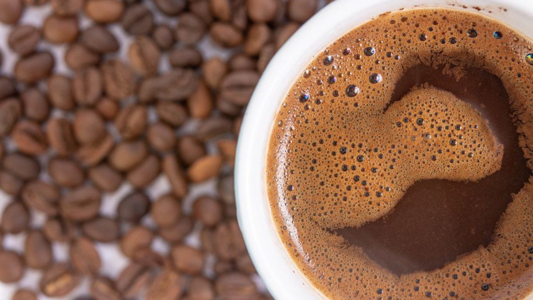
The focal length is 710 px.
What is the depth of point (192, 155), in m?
0.18
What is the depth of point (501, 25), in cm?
13.8
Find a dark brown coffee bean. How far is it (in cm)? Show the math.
Location: (175, 175)
Edges: (166, 155), (183, 196)
Apparent span = sqrt((183 - 166)^2 + (196 - 155)^2) = 44 px
True span ≈ 1.1 cm
Distance from the camera = focal length * true span / apparent span = 710 * 1.1 / 44 = 17.8 cm
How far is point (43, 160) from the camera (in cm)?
18.6
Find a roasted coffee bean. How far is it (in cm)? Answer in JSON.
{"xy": [37, 250], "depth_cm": 18.0}
